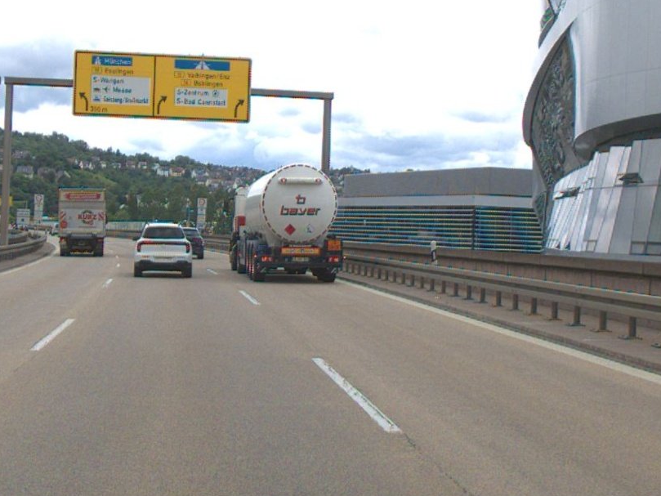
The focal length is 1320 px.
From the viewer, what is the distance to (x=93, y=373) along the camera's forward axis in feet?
46.5

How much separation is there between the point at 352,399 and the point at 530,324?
32.3 ft

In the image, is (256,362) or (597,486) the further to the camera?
(256,362)

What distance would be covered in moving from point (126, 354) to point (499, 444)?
24.5 feet

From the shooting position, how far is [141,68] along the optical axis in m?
59.0

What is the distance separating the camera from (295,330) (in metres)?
20.6

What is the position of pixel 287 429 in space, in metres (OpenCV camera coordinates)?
(-0.35, 1.37, 10.52)

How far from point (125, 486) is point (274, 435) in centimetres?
234

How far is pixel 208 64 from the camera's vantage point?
195 feet

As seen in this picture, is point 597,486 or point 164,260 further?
point 164,260

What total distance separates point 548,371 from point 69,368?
5415 mm

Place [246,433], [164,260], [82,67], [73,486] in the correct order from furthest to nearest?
[82,67]
[164,260]
[246,433]
[73,486]

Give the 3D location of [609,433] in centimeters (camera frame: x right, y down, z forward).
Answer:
(218, 139, 1061)

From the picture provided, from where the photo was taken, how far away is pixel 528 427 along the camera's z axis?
1087 cm

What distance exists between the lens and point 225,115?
196 ft

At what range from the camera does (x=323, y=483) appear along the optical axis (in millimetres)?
8213

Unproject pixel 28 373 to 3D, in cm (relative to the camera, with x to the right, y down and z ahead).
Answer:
(-324, 129, 1397)

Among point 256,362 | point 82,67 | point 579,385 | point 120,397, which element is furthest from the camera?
point 82,67

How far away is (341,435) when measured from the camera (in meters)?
10.2

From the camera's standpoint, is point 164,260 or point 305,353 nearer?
point 305,353

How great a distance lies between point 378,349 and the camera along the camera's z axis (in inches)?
702

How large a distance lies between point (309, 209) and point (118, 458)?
2922 cm

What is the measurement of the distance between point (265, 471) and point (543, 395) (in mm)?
4964
